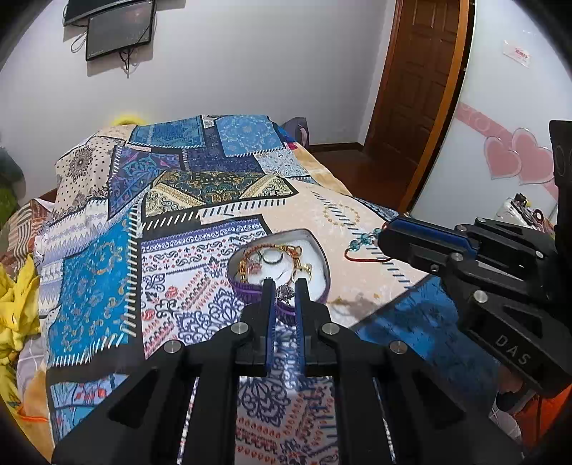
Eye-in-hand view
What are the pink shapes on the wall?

Hearts

The spot at pixel (383, 88) is how far from the camera?

roughly 158.4 centimeters

Which one is closer up, the spot at pixel (267, 403) or the patchwork bedspread seen at (200, 229)?

the spot at pixel (267, 403)

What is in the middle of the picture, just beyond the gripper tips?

A bowl with small items inside

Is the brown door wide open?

No, it looks closed.

Find the real distance, not the image one, between the spot at pixel (408, 159) and the patchwork bedspread seen at (200, 229).

roughly 188.2 centimeters

